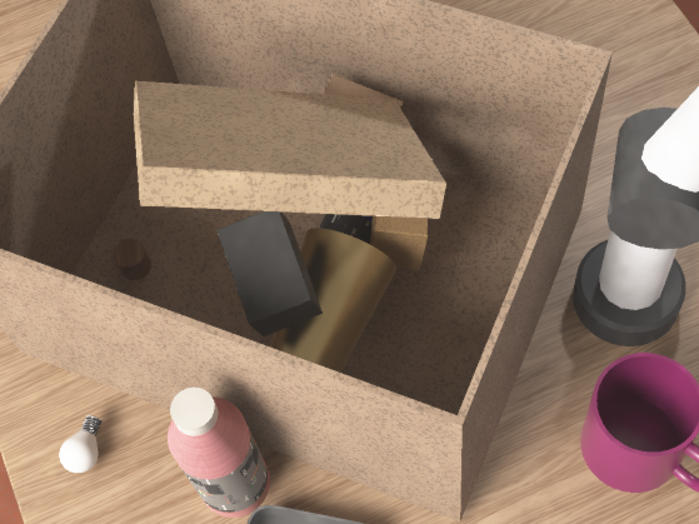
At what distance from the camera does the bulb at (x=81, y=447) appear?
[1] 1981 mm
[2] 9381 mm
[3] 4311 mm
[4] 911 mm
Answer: [4]
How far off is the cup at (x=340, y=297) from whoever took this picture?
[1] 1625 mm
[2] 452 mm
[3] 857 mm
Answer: [3]
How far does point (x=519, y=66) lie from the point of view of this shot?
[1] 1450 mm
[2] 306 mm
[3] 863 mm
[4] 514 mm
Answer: [3]
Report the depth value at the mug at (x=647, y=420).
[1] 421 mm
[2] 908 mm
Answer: [2]
